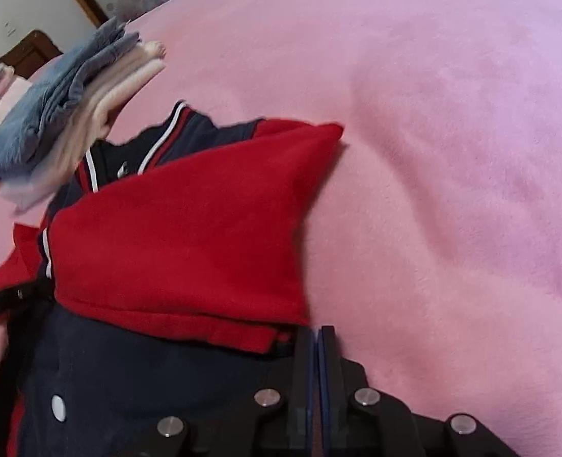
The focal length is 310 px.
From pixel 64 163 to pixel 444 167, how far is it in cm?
38.4

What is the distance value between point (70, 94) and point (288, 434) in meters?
0.414

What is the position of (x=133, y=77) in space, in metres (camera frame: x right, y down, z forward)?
(-0.215, -0.217, 0.373)

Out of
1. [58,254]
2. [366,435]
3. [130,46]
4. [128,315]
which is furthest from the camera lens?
[130,46]

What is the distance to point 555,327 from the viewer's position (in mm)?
77

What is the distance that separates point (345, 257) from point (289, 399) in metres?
0.068

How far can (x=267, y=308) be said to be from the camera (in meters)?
0.121

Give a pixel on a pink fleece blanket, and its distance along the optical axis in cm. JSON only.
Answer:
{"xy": [490, 147], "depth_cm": 12.5}

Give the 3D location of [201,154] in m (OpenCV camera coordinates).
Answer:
(-0.048, -0.044, 0.178)

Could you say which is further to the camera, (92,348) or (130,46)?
(130,46)

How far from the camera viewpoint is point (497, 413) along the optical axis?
7.2 cm

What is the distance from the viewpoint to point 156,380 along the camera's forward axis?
124 millimetres

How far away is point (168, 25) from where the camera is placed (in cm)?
61.0

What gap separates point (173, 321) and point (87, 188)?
0.196 m

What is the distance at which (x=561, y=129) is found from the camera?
10.9cm

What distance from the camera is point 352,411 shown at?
69 mm

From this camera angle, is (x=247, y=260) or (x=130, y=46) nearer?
(x=247, y=260)

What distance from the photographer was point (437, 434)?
5.9 centimetres
